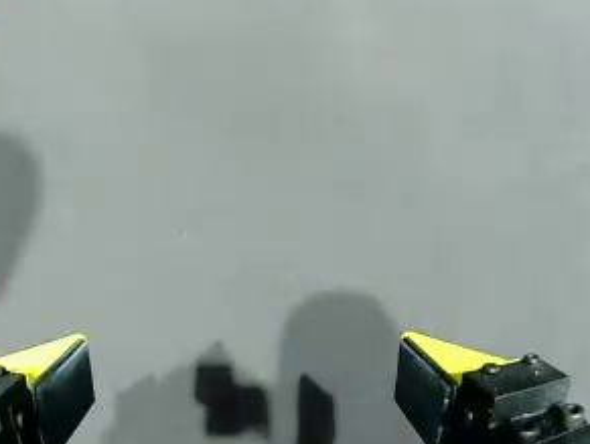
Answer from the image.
further back: the surface at (140, 3) or the surface at (232, 193):
The surface at (140, 3).
3D dist the surface at (112, 430) to the surface at (374, 183):
23.3 centimeters.
nearest pick (the surface at (560, 380), the surface at (112, 430)):
The surface at (560, 380).
distance camera to the surface at (278, 175):
28.6 centimeters.
